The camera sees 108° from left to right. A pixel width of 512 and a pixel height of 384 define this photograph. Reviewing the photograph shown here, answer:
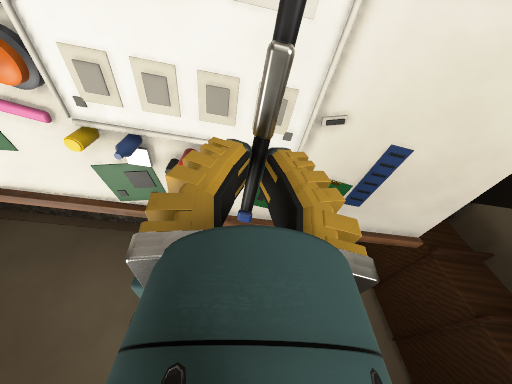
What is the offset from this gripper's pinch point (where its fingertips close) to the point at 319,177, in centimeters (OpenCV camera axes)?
(3.4, 0.4, -2.1)

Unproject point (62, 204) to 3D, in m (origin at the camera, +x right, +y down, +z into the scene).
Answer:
(-0.548, 0.035, 0.523)

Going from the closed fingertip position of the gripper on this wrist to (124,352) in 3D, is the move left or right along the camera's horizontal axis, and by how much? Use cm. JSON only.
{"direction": "left", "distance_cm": 2.6}

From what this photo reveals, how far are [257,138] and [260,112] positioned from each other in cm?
2.1

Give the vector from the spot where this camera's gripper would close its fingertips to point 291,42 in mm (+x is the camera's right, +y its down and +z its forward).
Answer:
(15, -49, -42)

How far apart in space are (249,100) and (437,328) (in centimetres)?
182.8

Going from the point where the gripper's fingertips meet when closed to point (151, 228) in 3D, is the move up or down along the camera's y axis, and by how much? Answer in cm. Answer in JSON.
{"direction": "down", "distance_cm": 2.3}

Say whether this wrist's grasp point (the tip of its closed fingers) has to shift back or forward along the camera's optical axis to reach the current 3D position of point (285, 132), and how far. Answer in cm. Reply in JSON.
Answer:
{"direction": "forward", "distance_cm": 25.4}

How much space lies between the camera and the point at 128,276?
5.085ft

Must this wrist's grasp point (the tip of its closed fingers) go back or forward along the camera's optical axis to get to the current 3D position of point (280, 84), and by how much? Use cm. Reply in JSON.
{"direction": "back", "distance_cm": 4.1}

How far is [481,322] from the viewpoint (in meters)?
1.016

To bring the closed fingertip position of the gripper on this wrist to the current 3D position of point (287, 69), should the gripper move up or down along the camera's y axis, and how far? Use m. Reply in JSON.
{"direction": "up", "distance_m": 0.037}

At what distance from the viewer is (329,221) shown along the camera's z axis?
0.076 meters

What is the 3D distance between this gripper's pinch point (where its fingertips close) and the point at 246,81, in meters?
0.261

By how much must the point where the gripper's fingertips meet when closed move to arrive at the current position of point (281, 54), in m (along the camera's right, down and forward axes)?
(0.010, -0.040, -0.048)

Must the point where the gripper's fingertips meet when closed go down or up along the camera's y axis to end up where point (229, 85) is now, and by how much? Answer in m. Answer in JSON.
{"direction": "up", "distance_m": 0.169}

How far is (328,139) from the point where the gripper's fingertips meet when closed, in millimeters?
341

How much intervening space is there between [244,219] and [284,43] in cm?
11.4

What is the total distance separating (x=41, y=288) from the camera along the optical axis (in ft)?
4.568

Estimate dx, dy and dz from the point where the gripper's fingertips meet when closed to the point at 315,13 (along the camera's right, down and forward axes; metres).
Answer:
(0.082, -0.233, 0.135)
